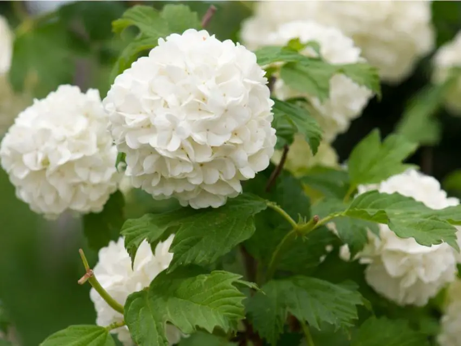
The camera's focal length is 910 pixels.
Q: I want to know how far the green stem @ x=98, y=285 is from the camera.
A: 14.8 inches
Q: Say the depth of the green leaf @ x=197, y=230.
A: 15.1 inches
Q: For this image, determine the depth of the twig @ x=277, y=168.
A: 17.8 inches
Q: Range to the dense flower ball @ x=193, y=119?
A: 14.6 inches
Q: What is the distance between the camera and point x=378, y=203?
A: 16.2 inches
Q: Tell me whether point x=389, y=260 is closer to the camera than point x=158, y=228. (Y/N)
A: N
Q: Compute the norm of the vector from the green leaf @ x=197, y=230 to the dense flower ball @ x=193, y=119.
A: 1.9 inches
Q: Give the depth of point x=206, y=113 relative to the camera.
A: 14.6 inches
